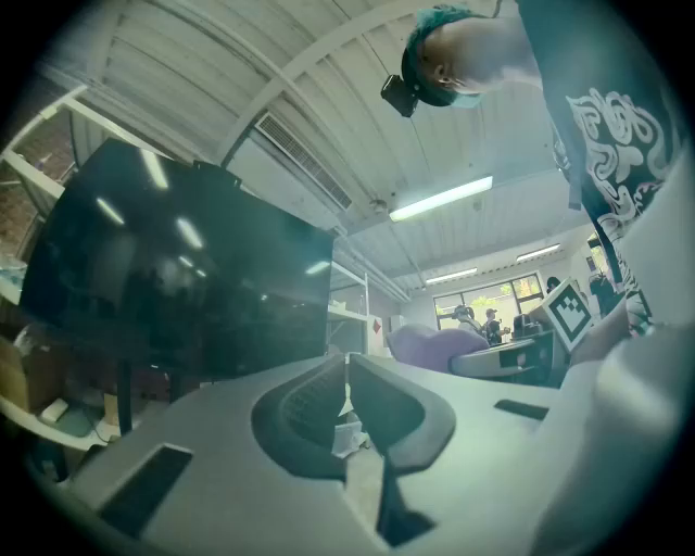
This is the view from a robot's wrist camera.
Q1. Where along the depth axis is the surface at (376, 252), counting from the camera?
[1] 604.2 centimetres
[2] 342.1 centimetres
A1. 2

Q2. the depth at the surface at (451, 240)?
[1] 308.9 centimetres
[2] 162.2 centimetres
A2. 1

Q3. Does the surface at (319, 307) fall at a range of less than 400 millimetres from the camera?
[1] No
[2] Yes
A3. 1

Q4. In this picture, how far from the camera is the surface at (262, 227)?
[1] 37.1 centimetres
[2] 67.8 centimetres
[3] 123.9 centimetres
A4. 2

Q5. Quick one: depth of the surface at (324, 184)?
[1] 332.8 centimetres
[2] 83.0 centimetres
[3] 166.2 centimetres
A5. 3

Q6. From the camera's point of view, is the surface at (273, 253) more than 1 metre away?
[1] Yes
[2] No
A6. 2

